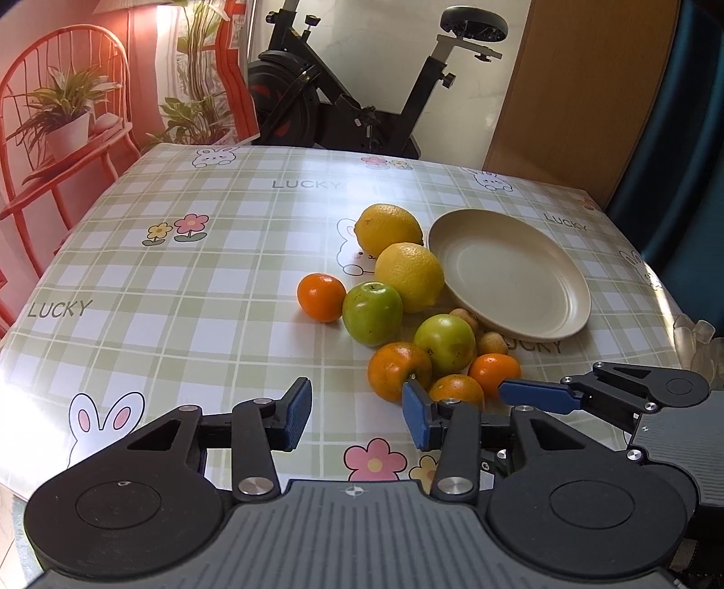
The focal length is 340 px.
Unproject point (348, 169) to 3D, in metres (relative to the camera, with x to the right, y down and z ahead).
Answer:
(-0.015, -0.192, 0.456)

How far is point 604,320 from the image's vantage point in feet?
1.02

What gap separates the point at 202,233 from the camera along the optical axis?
12.79 inches

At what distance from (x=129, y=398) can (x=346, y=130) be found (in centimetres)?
113.5

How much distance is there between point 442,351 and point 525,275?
17.9 cm

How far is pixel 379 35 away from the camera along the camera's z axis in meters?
1.02

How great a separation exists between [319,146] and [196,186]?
929mm

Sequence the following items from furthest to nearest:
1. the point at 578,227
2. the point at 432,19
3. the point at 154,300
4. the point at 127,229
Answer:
the point at 432,19 → the point at 578,227 → the point at 127,229 → the point at 154,300

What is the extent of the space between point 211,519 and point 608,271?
1.657ft

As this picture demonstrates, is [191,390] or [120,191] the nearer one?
[191,390]

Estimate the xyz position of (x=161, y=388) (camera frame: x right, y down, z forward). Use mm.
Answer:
(-142, 61, 208)

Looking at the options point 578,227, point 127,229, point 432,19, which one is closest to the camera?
point 127,229

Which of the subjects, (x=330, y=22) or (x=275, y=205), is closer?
(x=275, y=205)

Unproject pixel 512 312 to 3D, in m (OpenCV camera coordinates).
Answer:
(0.145, 0.008, 0.297)

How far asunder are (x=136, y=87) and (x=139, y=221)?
65.4 cm

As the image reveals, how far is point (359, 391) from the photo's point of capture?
232 millimetres

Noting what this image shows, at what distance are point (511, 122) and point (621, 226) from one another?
1.078ft

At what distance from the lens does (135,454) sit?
0.06 meters

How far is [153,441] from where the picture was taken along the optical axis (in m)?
0.07

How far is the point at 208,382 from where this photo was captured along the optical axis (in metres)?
0.22

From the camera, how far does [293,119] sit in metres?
1.09

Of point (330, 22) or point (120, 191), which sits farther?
point (330, 22)

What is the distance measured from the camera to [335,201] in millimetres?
392
